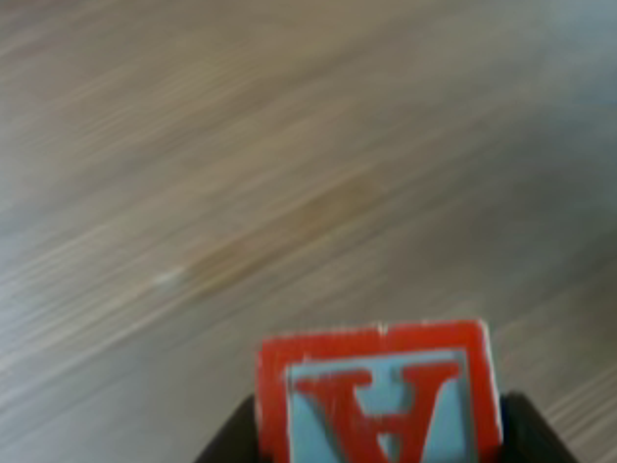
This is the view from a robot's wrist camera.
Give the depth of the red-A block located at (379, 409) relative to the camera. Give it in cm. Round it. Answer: 8 cm
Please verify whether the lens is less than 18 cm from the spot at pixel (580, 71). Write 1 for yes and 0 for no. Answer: 0
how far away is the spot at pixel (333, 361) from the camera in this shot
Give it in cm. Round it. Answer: 8 cm
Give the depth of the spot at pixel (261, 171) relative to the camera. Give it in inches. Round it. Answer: 10 in
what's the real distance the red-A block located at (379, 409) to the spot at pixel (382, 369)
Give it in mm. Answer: 5 mm
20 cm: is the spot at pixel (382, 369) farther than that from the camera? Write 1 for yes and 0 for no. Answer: 0
